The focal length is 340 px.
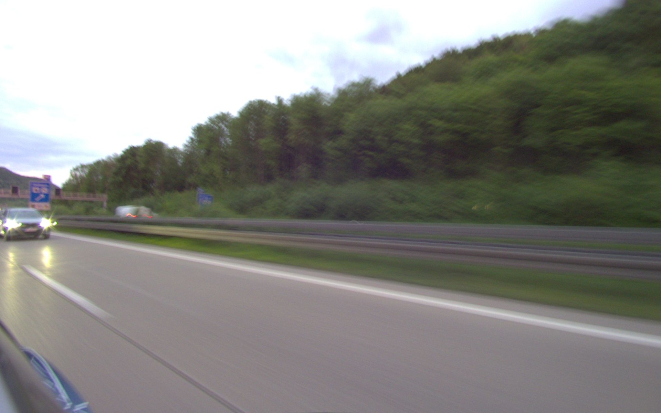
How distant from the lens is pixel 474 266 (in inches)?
284

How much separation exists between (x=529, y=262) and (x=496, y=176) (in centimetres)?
2889

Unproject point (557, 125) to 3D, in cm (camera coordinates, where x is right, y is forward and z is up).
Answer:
(2023, 2993, 676)

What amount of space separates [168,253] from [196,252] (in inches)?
36.3

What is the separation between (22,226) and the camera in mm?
21395

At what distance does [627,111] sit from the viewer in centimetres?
2771

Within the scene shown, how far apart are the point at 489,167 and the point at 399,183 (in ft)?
31.6

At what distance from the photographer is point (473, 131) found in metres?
35.1

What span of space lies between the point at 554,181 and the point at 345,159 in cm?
2469

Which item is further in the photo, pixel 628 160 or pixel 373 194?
pixel 373 194

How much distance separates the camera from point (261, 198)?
52.5 metres

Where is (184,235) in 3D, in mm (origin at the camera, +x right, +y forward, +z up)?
(-5804, 14134, -1218)

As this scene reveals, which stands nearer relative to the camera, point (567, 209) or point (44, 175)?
point (567, 209)

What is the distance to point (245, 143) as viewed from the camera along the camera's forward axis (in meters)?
76.7

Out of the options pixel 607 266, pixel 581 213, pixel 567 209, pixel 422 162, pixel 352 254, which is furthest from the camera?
pixel 422 162

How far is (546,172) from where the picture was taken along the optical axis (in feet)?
109

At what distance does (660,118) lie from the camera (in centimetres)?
2710

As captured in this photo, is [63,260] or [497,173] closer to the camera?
[63,260]

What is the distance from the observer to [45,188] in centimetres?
4202

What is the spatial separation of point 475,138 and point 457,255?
33849mm

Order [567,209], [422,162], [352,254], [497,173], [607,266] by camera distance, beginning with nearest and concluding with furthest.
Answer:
[607,266] < [352,254] < [567,209] < [497,173] < [422,162]

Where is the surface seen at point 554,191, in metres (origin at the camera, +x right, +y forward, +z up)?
(18.51, 27.80, 1.10)

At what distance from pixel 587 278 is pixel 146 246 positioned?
50.0ft
